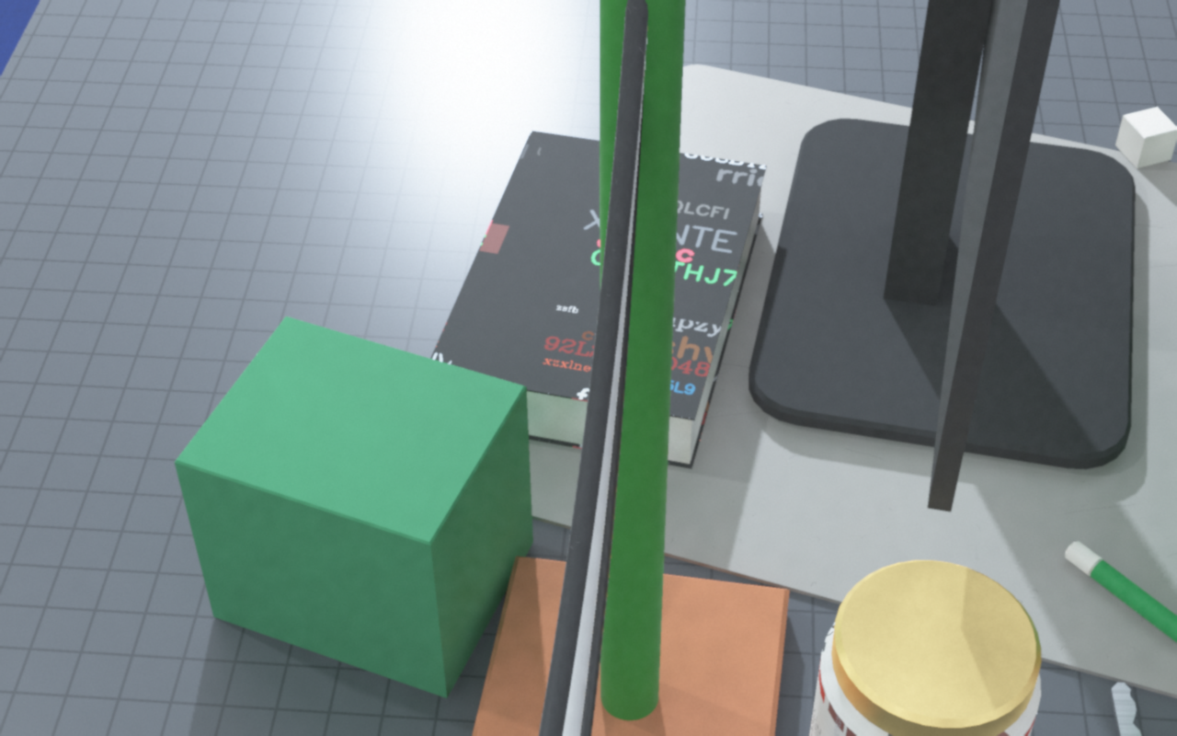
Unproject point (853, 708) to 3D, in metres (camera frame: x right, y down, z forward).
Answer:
(0.086, 0.111, 0.581)

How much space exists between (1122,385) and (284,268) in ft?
1.313

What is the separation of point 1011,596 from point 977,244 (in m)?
0.129

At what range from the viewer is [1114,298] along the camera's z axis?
0.843m

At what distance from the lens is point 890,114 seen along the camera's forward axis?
3.151 ft

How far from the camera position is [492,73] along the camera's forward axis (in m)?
0.993

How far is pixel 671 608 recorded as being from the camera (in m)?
0.713

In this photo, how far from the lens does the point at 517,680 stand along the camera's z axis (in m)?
0.690

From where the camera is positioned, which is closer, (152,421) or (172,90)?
(152,421)

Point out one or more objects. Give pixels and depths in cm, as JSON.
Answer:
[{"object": "monitor", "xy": [892, 312], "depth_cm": 83.8}, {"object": "block", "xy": [1147, 137], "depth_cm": 91.3}]

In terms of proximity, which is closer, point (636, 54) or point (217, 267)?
point (636, 54)

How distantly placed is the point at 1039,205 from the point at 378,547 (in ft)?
1.356

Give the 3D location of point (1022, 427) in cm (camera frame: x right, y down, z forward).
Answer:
(19.0, 2.6, 78.5)

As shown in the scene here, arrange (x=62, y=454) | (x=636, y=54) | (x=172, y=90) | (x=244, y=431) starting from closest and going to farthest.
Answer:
(x=636, y=54), (x=244, y=431), (x=62, y=454), (x=172, y=90)

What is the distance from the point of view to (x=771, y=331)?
2.719 ft

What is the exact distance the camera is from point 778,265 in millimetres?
861

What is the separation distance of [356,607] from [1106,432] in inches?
13.26

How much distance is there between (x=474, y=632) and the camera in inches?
27.99
